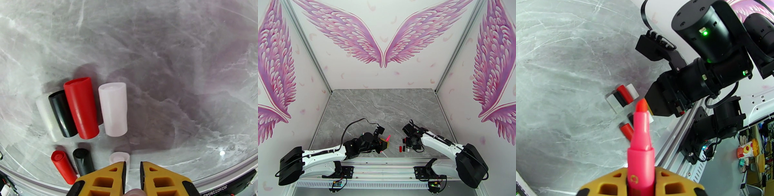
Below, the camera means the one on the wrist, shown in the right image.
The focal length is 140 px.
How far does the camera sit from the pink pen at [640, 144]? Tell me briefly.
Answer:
About 6.4 cm.
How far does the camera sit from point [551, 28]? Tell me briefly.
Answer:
About 23.5 cm.
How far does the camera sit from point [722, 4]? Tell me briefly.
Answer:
About 9.5 cm.
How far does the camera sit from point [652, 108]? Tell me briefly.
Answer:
About 24.5 cm.
